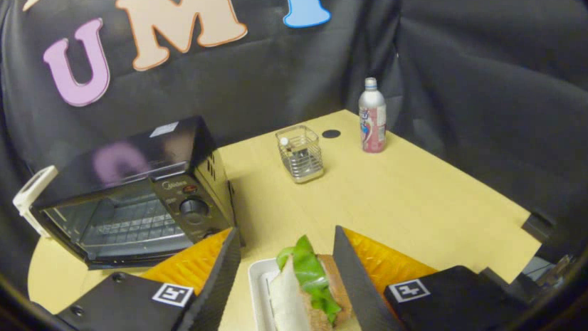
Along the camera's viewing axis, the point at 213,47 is 585 mm out.
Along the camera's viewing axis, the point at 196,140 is 318 mm out.
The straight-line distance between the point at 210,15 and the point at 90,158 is 555 mm.
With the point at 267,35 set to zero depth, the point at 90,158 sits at -301 mm.
